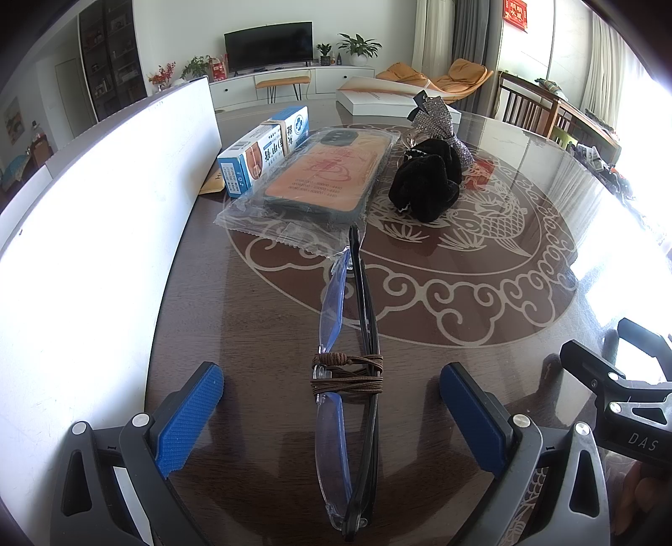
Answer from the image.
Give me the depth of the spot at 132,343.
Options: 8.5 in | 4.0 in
4.0 in
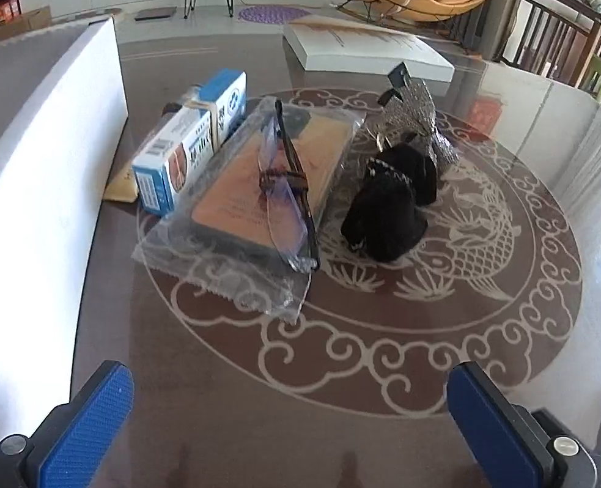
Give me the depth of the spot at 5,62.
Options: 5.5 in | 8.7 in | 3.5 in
8.7 in
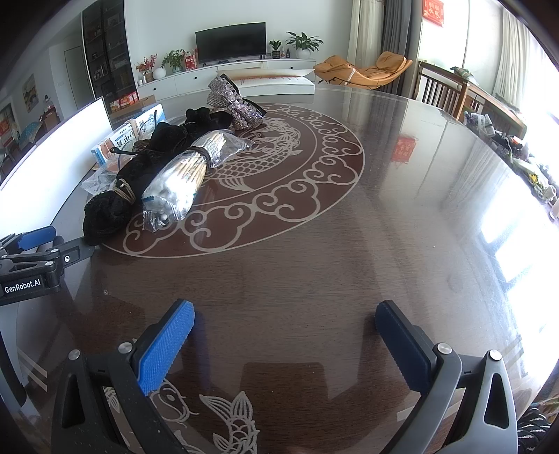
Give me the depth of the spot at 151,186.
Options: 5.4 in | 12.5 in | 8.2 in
5.4 in
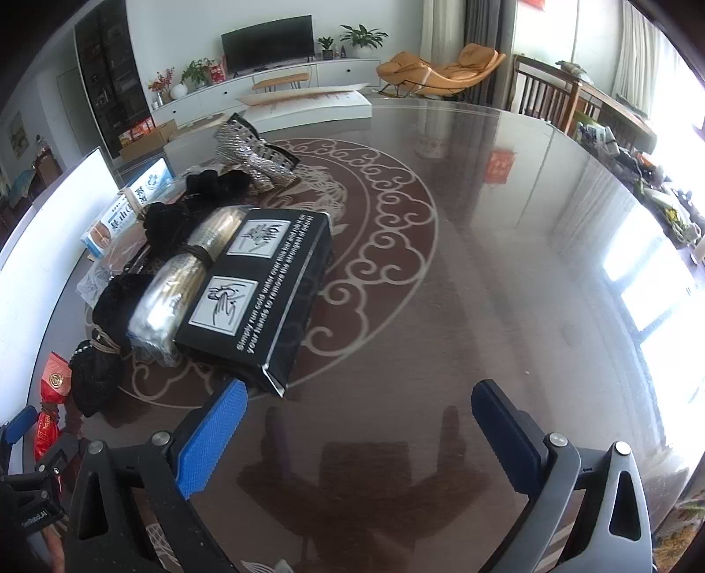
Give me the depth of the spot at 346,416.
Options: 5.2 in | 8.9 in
5.2 in
